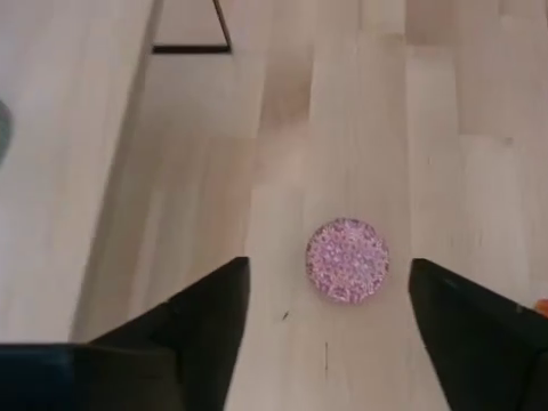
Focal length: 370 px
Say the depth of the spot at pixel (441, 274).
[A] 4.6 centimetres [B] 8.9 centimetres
[B] 8.9 centimetres
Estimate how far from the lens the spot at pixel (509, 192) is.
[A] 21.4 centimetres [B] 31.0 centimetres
[B] 31.0 centimetres
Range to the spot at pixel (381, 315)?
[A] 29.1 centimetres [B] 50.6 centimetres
[A] 29.1 centimetres
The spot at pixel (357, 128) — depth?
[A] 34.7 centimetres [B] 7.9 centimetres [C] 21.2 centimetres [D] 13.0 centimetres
[A] 34.7 centimetres
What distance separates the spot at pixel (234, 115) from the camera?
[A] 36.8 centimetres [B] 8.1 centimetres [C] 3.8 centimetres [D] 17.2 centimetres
[A] 36.8 centimetres
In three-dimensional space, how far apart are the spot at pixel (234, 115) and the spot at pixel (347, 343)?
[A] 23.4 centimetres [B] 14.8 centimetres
[A] 23.4 centimetres
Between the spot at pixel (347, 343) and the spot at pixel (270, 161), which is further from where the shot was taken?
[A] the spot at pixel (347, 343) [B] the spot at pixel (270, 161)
[B] the spot at pixel (270, 161)
